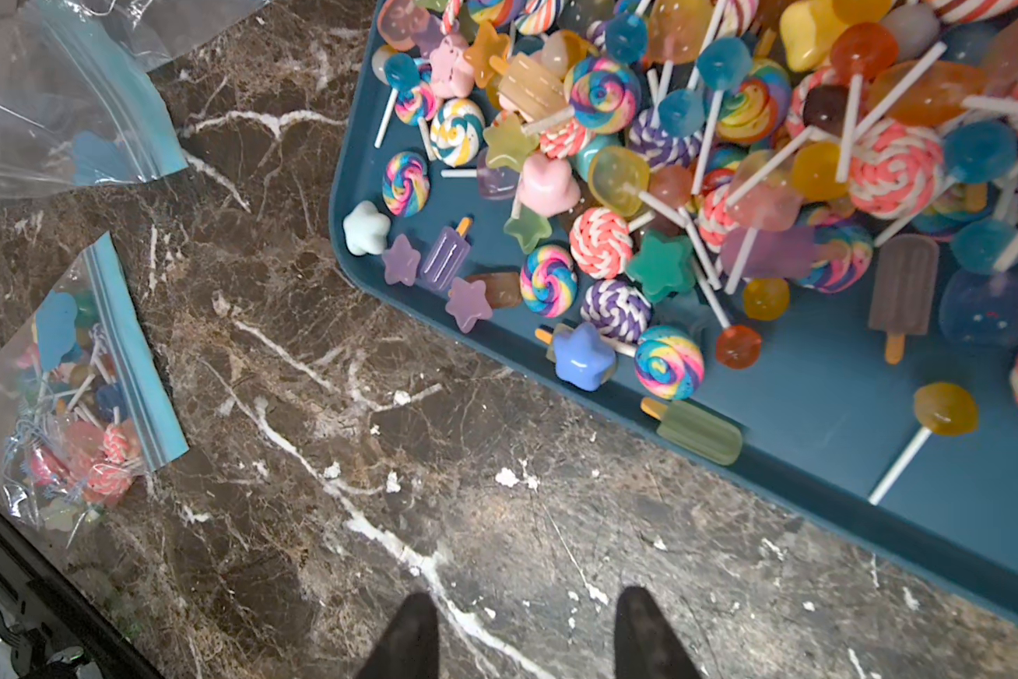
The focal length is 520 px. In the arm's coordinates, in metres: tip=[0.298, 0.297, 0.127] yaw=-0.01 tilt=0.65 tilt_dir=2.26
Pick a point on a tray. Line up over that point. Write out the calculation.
Tray: at (993, 504)
Where the gripper would land: (660, 468)
Offset right in the image ≈ 0.097 m
Offset up in the image ≈ 0.002 m
Image right, in the arm's axes = (cos(yaw), sin(yaw)) = (cos(-0.01), sin(-0.01)) = (1.000, -0.010)
Image up, in the arm's axes = (-sin(yaw), cos(yaw)) = (0.010, 1.000)
Move = offset right × image right + offset up × image up = 0.097 × (1.000, -0.010) + 0.002 × (0.010, 1.000) = (0.097, 0.001) m
Target = tip + move = (0.298, 0.297) + (0.097, 0.001) = (0.395, 0.298) m
Distance to move = √(0.097² + 0.001²) = 0.097 m
Lined up to begin with (within 0.02 m)? 0.097 ≥ 0.02, so no
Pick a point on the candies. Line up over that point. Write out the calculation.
Candies: at (791, 99)
Where the gripper would land: (660, 468)
Offset right in the image ≈ 0.044 m
Offset up in the image ≈ 0.112 m
Image right, in the arm's axes = (cos(yaw), sin(yaw)) = (cos(-0.01), sin(-0.01)) = (1.000, -0.010)
Image up, in the arm's axes = (-sin(yaw), cos(yaw)) = (0.010, 1.000)
Move = offset right × image right + offset up × image up = 0.044 × (1.000, -0.010) + 0.112 × (0.010, 1.000) = (0.045, 0.112) m
Target = tip + move = (0.298, 0.297) + (0.045, 0.112) = (0.343, 0.409) m
Distance to move = √(0.045² + 0.112²) = 0.121 m
Lined up to begin with (within 0.02 m)? 0.121 ≥ 0.02, so no
